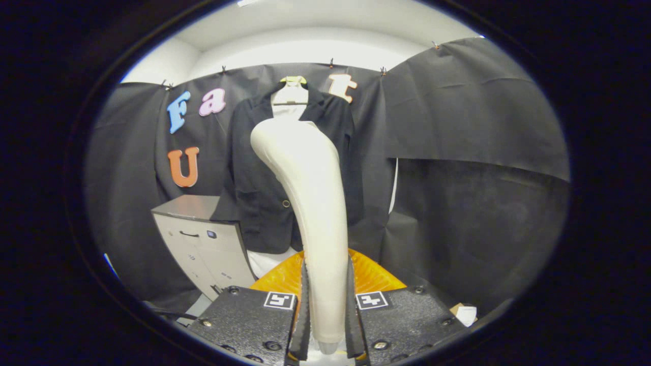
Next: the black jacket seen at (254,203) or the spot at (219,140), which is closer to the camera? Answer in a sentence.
Out of the black jacket seen at (254,203) and the spot at (219,140), closest to the camera is the black jacket seen at (254,203).
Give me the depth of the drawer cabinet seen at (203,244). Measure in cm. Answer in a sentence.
Along the camera's viewing axis, the drawer cabinet seen at (203,244) is 45.8 cm out.
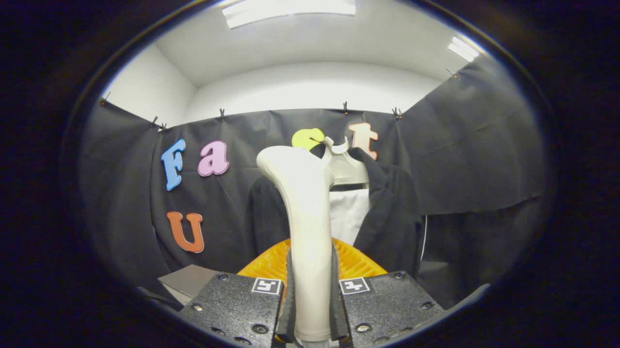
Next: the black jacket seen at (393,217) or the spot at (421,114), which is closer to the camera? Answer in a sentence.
Out of the black jacket seen at (393,217) and the spot at (421,114), closest to the camera is the black jacket seen at (393,217).
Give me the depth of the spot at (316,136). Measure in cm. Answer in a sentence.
Along the camera's viewing axis, the spot at (316,136) is 84.4 cm out.
